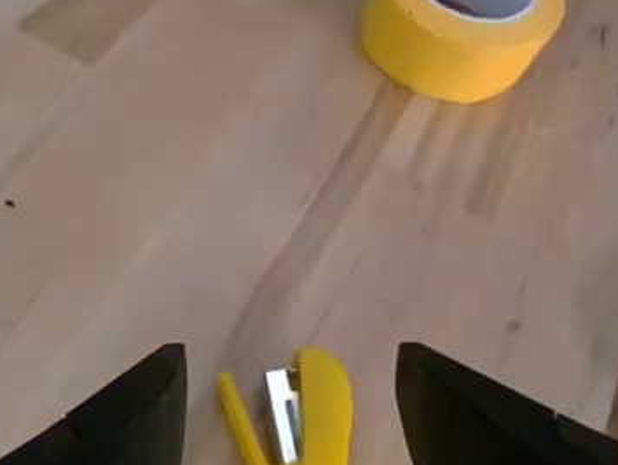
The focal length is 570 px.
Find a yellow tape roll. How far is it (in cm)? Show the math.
Location: (473, 21)
Edges: (362, 27), (557, 27)
Apparent span = 557 - 362 = 195 px
True span ~ 6.2 cm
Depth = focal length * true span / apparent span = 570 * 6.2 / 195 = 18.1 cm
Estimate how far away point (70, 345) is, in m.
0.144
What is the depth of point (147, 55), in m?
0.187
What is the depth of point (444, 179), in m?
0.178
